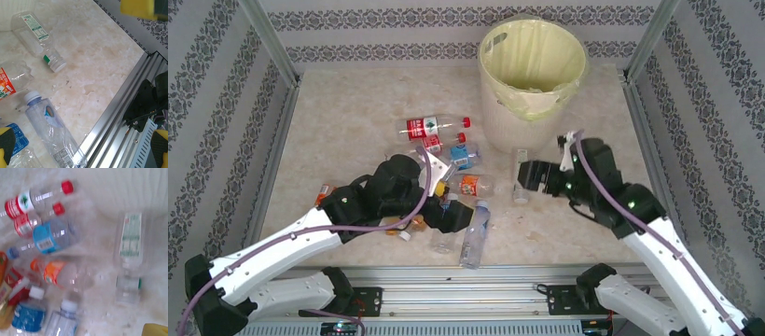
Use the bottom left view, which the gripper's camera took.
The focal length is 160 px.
Seen from the wrist camera, the blue-labelled bottle at (50, 239) is offset from the fingertips by 1.5 in left.
Compared with the fingertips, the green-labelled bottle at (129, 251) sits off to the side by 3.8 in right.
To point right at the red-labelled bottle at (25, 202), I need to shift 4.3 in left and 1.9 in up.
Only counting the approach direction, the bin at (144, 189) is forward of the fingertip plane by 7.3 in.
Relative to the gripper, the bin at (144, 189) is on the right.
